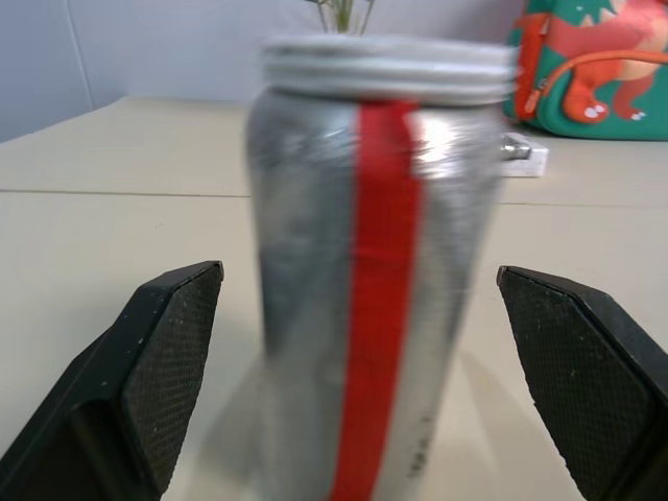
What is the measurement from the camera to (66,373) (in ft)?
0.204

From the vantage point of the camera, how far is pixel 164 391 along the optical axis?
6.7cm

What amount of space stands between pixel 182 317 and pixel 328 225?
34mm

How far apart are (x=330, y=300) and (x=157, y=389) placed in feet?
0.102

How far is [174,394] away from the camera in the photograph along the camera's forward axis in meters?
0.070

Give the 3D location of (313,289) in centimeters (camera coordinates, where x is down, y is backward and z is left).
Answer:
(0.6, -6.6, 0.3)

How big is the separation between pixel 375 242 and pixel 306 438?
0.041 m

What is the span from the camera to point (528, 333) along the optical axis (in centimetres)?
8.7

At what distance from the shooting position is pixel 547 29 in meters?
0.463

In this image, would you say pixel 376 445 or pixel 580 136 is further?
pixel 580 136

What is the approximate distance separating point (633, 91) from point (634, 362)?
20.79 inches

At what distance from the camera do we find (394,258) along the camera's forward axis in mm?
61

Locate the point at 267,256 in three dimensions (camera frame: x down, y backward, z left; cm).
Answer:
(0.1, -7.0, 1.1)

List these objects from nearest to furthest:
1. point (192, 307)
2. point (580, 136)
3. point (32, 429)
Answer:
point (32, 429)
point (192, 307)
point (580, 136)

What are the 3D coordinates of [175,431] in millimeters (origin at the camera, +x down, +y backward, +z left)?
(31, -71, 28)

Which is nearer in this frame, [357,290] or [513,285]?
[357,290]

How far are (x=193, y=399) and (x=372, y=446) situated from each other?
0.036 m

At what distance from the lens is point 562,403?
2.93 inches

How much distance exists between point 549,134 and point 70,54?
0.720 meters

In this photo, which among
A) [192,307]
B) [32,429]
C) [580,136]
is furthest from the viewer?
[580,136]

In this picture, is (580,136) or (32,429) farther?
(580,136)

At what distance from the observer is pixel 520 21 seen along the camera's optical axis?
0.491 metres

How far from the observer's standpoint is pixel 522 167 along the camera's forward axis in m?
0.359
